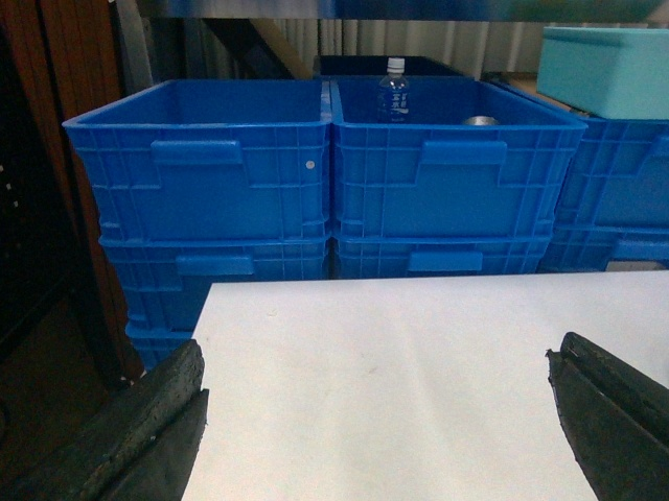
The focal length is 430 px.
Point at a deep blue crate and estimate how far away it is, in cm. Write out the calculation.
Pixel: (189, 159)
Opposite edges: (83, 161), (328, 158)
Span in pixels = sqrt((328 - 83)**2 + (161 - 158)**2) = 245 px
True span ~ 29.2 cm
Depth = focal length * true span / span in pixels = 430 * 29.2 / 245 = 51.2 cm
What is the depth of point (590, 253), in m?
0.646
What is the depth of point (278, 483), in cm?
33.3
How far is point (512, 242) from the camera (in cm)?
59.6
